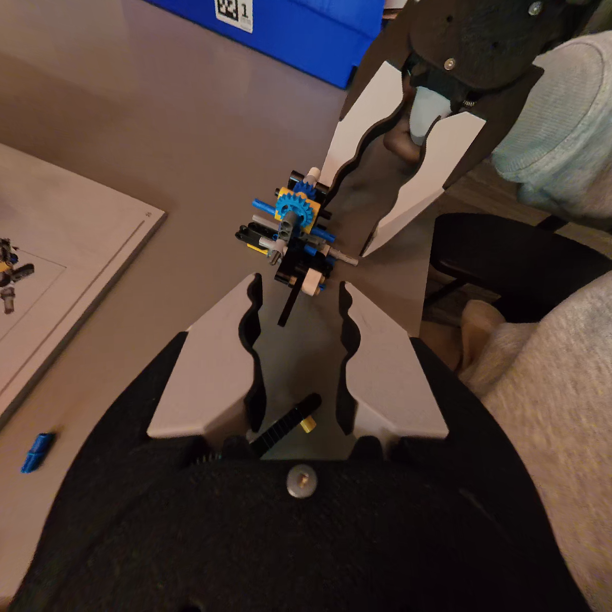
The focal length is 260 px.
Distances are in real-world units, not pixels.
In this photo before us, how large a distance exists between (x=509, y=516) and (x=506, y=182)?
2210 millimetres

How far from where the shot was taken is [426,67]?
153 mm

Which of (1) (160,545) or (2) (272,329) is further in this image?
(2) (272,329)

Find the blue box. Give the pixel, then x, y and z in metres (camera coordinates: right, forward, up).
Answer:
(298, 36), at (-0.008, 0.265, 0.278)

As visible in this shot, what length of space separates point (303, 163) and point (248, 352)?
211mm

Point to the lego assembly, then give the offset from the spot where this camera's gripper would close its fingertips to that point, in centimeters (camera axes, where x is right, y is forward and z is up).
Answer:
(293, 231), offset (-0.7, -0.6, 2.8)

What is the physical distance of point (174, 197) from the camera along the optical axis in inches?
7.51

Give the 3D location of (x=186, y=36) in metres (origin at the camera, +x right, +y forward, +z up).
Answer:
(-0.126, 0.270, 0.283)

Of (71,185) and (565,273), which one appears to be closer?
(71,185)

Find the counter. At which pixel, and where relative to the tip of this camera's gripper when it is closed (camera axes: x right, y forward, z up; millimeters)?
(182, 116), offset (-108, 72, 151)

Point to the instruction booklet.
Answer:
[66,265]

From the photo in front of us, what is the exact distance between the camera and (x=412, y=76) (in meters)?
0.157

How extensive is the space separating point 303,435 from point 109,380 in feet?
0.361

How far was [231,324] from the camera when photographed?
0.318ft

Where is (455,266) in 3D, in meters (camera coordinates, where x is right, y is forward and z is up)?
(0.137, 0.235, 0.036)

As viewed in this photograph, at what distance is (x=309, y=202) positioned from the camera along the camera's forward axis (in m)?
0.144

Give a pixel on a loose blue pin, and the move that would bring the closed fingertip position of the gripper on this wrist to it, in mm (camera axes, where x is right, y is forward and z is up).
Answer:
(35,448), offset (-122, -37, -79)

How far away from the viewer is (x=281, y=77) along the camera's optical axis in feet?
0.921

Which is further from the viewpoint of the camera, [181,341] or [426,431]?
[181,341]

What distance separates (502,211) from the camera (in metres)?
1.513

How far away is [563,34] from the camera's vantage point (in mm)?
1078

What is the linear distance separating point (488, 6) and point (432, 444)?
219mm
